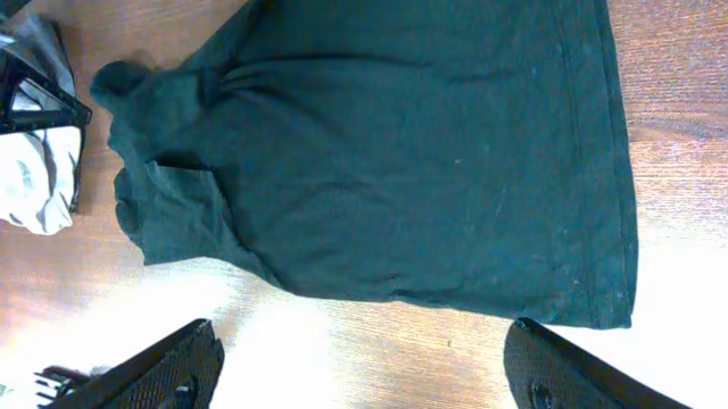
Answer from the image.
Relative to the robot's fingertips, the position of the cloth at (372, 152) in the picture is higher.
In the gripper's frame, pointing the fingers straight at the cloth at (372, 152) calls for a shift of 0.4 inches to the right and 1.1 inches down.
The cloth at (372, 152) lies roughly 10.3 inches from the fingertips.
